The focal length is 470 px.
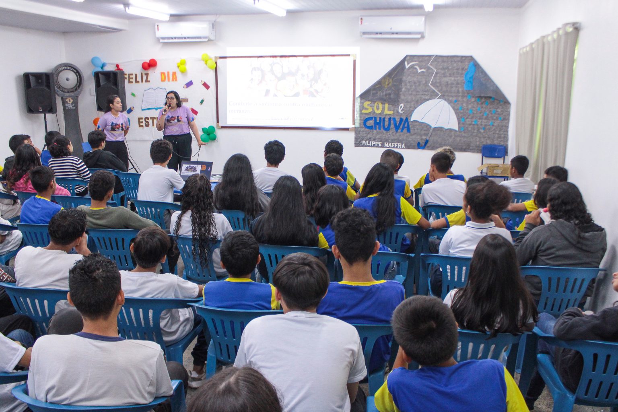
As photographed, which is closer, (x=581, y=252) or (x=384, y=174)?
(x=581, y=252)

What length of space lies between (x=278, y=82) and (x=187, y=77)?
164cm

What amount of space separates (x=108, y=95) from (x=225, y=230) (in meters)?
6.00

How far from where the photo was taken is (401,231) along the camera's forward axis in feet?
10.5

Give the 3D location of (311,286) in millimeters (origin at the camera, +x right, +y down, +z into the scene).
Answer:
(9, 272, 1598)

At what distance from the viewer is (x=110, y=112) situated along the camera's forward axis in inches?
276

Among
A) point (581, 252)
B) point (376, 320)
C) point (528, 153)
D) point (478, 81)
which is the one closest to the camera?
point (376, 320)

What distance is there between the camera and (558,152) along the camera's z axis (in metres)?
4.32

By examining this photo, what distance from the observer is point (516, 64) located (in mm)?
6805

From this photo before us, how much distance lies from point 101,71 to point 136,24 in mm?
1025

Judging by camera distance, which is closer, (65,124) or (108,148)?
(108,148)

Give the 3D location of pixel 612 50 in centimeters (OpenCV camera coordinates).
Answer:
(209, -107, 326)

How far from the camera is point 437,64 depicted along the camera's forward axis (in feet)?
23.1

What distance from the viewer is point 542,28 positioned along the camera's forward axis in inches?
211

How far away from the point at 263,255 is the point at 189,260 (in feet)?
1.75

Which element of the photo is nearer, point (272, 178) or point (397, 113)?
point (272, 178)

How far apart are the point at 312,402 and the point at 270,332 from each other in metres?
0.25

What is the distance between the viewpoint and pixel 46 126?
832 cm

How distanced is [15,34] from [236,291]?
8100 mm

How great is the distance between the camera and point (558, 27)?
472 cm

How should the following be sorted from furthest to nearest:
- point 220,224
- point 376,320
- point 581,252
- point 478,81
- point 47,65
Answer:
point 47,65, point 478,81, point 220,224, point 581,252, point 376,320

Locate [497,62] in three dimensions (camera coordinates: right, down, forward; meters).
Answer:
(2.71, -2.08, 6.84)

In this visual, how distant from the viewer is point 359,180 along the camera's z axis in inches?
309
